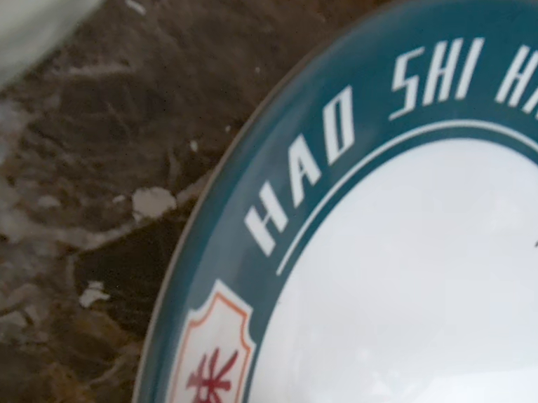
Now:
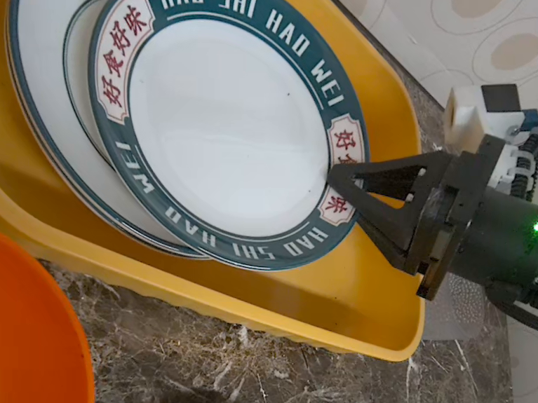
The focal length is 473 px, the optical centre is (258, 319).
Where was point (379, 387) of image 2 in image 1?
out of view
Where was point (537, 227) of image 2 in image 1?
out of view
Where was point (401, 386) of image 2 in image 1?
out of view
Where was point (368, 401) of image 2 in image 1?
out of view
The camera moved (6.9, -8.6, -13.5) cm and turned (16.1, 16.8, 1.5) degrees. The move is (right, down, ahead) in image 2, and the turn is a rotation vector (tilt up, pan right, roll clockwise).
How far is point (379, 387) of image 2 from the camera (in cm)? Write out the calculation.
Match in image 1: out of view, so can't triangulate
Estimated depth: about 46.4 cm
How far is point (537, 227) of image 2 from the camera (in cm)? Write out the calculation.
Match in image 1: out of view, so can't triangulate
Estimated depth: about 28.4 cm
